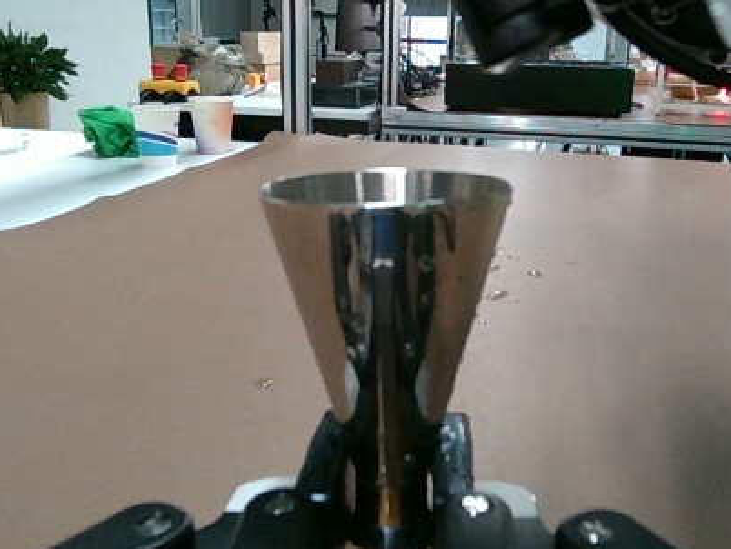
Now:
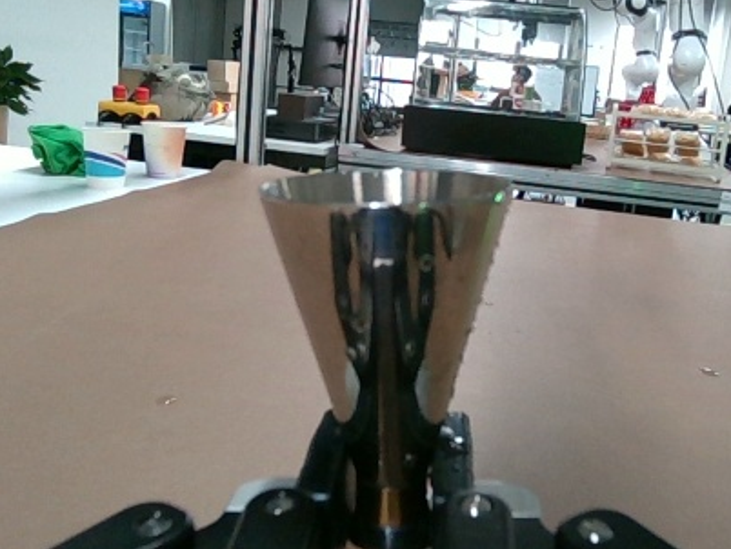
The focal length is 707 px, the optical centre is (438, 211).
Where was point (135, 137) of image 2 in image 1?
[183, 114]
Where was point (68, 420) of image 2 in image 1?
[168, 408]
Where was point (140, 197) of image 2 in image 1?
[196, 174]
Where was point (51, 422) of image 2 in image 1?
[152, 411]
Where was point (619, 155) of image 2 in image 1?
[668, 100]
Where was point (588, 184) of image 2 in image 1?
[635, 132]
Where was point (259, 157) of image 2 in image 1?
[307, 125]
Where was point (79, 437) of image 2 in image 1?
[183, 425]
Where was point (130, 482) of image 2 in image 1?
[243, 471]
